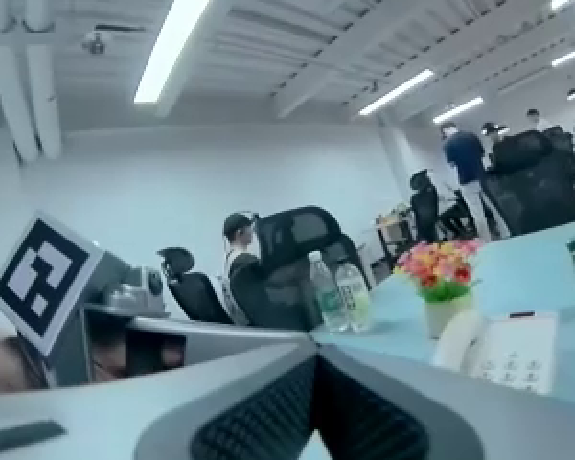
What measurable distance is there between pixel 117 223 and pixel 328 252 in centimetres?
238.4

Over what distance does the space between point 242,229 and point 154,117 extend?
1.831 meters

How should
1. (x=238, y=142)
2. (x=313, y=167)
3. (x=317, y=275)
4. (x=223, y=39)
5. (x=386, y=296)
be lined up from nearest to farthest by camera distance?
(x=317, y=275) < (x=386, y=296) < (x=223, y=39) < (x=238, y=142) < (x=313, y=167)

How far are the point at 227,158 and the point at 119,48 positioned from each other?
1590 millimetres

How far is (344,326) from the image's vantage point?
0.762 m

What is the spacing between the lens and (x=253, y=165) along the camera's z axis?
342.8 cm

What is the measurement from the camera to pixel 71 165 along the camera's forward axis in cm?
245.0

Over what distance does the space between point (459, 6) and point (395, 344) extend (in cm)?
400.2

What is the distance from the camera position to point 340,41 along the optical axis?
2.785 meters

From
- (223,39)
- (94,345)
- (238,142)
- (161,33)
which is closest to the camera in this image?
(94,345)

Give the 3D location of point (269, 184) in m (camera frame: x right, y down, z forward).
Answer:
(-0.225, -0.541, 3.478)

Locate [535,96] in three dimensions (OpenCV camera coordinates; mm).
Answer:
(4105, -2150, 3475)

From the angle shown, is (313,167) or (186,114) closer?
(186,114)

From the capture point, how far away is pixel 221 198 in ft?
10.372

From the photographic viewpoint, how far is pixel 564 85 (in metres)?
3.089

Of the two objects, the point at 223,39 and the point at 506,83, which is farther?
the point at 506,83

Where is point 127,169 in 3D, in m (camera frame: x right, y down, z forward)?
(-1.610, -0.570, 2.714)

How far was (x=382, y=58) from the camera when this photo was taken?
11.387 ft

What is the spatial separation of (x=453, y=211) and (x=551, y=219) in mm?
2278

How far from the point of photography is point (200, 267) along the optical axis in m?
2.924

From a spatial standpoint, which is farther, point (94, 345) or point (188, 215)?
point (188, 215)

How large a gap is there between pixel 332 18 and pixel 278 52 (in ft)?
2.331

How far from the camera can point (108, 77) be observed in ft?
7.829
